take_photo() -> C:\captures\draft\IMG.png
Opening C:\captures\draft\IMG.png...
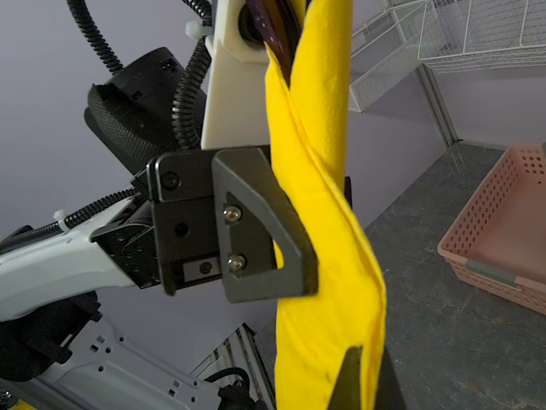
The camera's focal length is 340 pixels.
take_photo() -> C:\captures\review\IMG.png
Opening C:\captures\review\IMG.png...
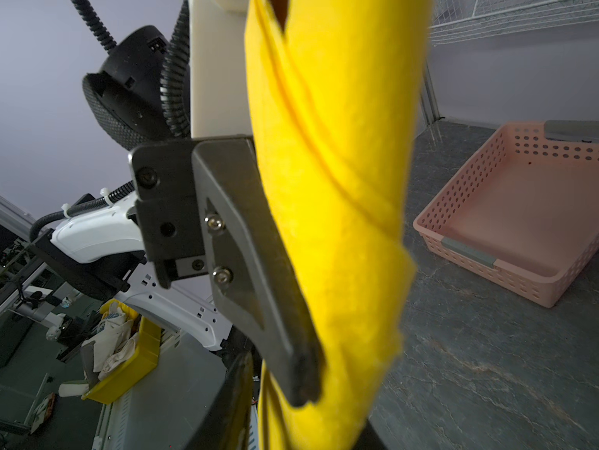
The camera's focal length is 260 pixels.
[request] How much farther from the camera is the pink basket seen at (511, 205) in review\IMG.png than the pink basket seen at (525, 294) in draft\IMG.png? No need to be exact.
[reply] 4 in.
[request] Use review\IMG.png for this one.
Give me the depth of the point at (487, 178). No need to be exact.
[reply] About 22 in.
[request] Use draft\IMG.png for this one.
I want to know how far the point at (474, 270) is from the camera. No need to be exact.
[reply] About 19 in.
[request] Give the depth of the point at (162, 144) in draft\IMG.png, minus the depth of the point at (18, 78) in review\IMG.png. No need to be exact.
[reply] -9 in.
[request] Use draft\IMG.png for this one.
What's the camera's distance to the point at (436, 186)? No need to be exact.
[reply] About 31 in.
